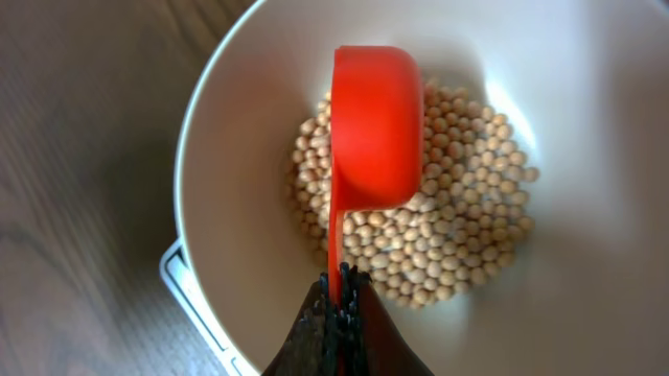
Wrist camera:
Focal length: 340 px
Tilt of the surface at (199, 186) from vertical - 19 deg
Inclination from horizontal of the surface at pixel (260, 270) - 72 deg
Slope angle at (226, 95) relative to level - 69 deg
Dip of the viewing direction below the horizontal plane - 78 deg
